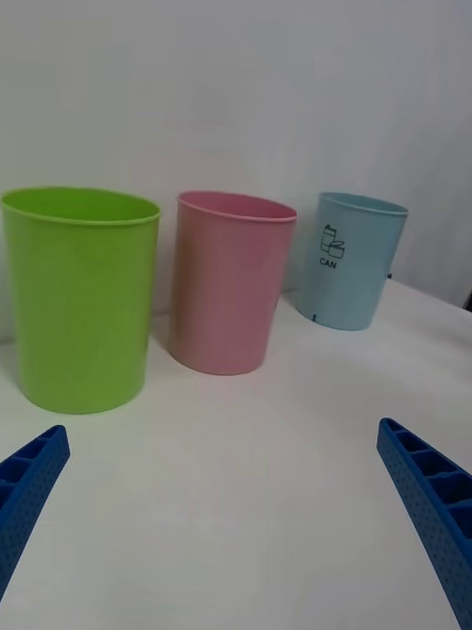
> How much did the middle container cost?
The photo can't tell.
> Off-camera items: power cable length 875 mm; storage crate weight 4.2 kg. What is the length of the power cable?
875 mm
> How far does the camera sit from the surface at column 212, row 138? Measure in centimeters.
Judging by eye, the surface at column 212, row 138 is 60.6 cm from the camera.
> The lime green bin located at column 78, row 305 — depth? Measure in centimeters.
The lime green bin located at column 78, row 305 is at a depth of 38.8 cm.
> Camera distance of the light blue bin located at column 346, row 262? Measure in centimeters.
Judging by eye, the light blue bin located at column 346, row 262 is 65.5 cm from the camera.
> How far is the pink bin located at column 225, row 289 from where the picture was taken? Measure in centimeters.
The z-distance from the camera to the pink bin located at column 225, row 289 is 48.2 cm.
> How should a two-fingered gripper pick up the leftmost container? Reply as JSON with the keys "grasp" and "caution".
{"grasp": "pinch the rim with one finger inside the opening and one outside", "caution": "squeeze gently so the thin wall does not bend, and avoid knocking its neighbour"}
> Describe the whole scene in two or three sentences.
Three open-topped bins stand in a row on a white surface in front of a pale wall: lime green on the left, pink in the middle and light blue on the right. The light blue one has a dark drawing and the word CAN on it. Two blue gripper fingers reach in from the lower left and right edges.
